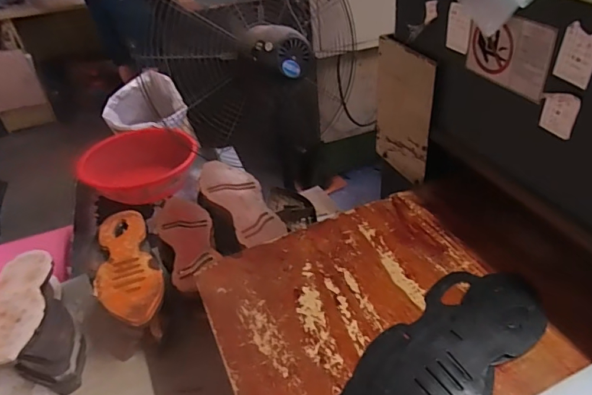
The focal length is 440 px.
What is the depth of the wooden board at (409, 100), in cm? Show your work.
Endpoints: (408, 47), (401, 175)
True size: about 25.0 cm
Size in the image = sqrt((408 - 401)^2 + (175 - 47)^2) = 128 px
Depth = focal length * true size / size in the image = 440 * 25.0 / 128 = 85.9 cm
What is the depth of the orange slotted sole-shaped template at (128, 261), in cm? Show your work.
Endpoints: (130, 209), (130, 325)
True size: about 20.2 cm
Size in the image = 325 - 209 = 116 px
Depth = focal length * true size / size in the image = 440 * 20.2 / 116 = 76.6 cm
